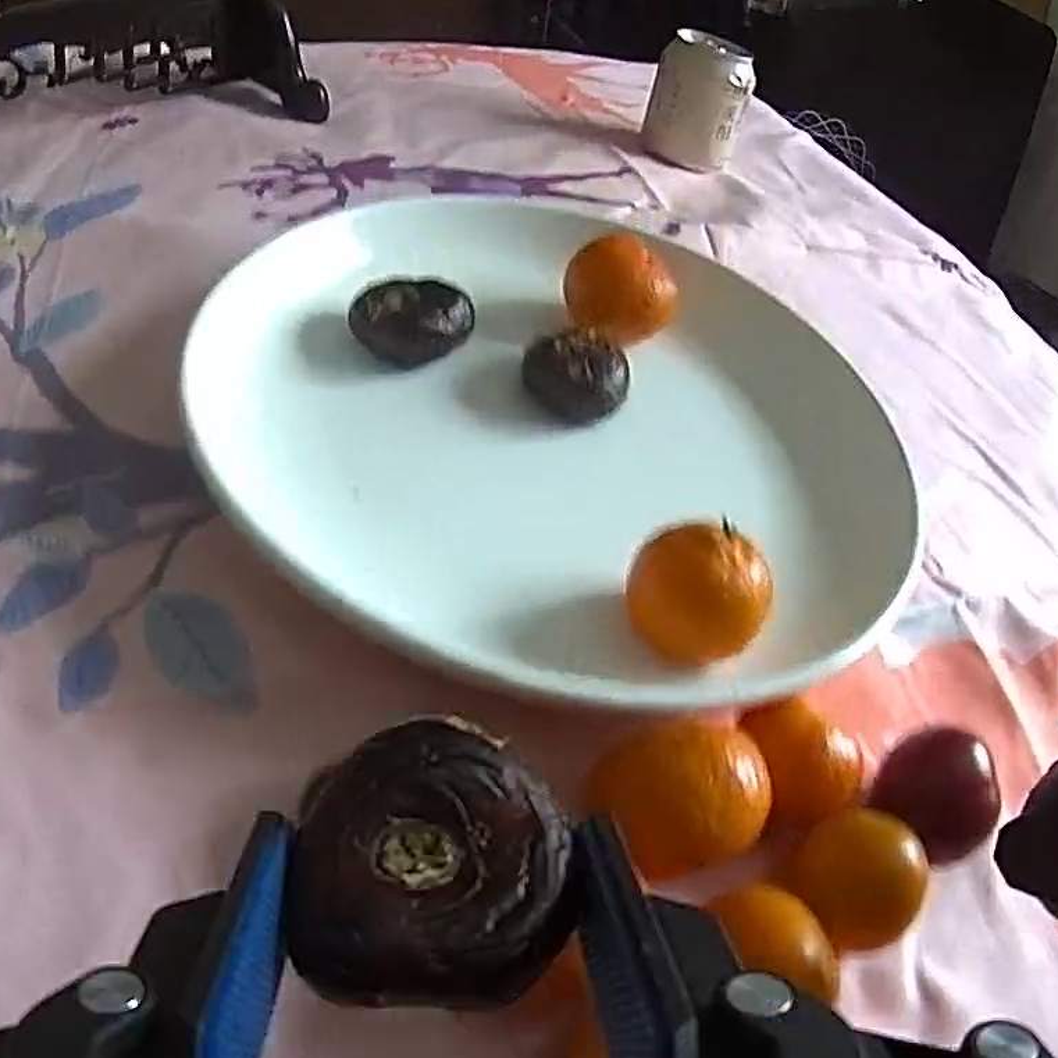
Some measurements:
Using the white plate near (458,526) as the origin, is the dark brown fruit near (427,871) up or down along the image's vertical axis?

down

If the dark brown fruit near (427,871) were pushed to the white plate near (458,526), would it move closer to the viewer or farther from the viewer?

farther

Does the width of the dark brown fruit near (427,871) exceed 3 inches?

No.

